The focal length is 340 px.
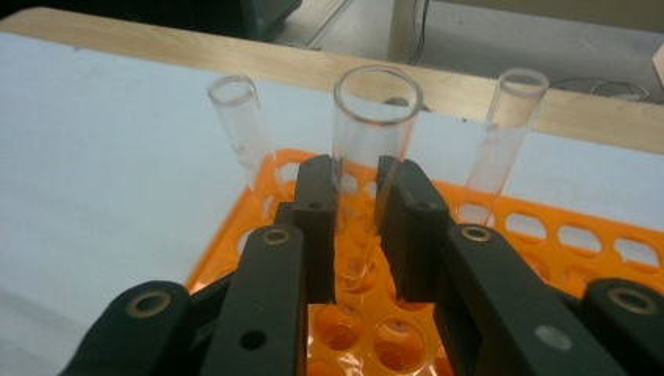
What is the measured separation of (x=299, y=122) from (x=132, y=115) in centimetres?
14.4

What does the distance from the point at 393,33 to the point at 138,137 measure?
1.407m

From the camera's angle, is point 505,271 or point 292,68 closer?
point 505,271

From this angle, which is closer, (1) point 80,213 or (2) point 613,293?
(2) point 613,293

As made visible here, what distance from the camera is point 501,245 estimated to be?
72 millimetres

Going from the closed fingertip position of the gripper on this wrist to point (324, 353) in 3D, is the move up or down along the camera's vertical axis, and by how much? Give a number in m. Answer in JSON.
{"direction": "down", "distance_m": 0.052}

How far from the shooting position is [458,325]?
0.076 metres

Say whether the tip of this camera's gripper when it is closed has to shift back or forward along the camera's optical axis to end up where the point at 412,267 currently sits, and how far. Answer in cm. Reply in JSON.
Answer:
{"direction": "back", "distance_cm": 3.0}

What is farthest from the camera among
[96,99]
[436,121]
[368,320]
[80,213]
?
[96,99]

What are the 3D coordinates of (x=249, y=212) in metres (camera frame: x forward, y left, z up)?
(0.161, 0.039, -0.012)

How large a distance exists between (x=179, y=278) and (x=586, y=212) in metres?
0.253

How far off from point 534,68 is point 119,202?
1.842m

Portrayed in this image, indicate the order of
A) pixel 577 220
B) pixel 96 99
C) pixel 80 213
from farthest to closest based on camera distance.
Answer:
pixel 96 99 > pixel 80 213 > pixel 577 220

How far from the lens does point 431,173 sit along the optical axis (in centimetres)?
24.0

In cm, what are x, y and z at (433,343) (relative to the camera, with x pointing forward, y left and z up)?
(12.2, -3.6, -5.6)

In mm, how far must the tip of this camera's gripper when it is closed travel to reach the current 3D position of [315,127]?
171

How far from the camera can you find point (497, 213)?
0.158 meters

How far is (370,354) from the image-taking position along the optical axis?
0.120m

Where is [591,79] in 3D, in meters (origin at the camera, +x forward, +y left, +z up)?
(1.526, -1.173, 0.491)

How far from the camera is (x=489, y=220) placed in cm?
15.7

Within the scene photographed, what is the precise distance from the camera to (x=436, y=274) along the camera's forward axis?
0.275 feet

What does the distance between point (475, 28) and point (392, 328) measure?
2.092m

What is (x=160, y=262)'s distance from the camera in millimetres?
198

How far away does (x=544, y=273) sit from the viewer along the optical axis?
0.464ft

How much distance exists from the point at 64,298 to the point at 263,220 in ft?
0.413

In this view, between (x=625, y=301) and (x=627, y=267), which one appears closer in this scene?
(x=625, y=301)

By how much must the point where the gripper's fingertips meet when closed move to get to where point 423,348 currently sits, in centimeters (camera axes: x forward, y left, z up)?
(0.9, -2.4, -5.1)
